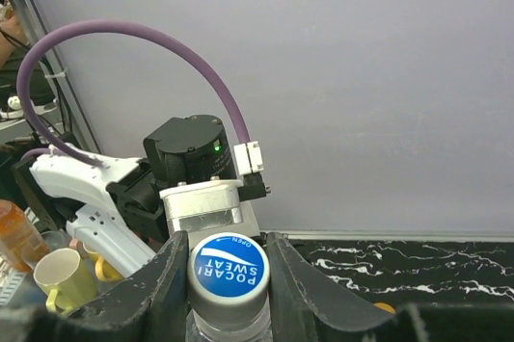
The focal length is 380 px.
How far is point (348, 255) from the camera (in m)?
0.744
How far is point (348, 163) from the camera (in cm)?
72.8
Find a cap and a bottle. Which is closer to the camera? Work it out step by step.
Cap: pixel (229, 264), depth ~ 12.6 cm
Bottle: pixel (2, 223), depth ~ 73.5 cm
Depths: 12.6 < 73.5
Closer to the camera: cap
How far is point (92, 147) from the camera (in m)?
0.779
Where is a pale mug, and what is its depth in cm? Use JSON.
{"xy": [62, 276], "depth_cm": 67.6}
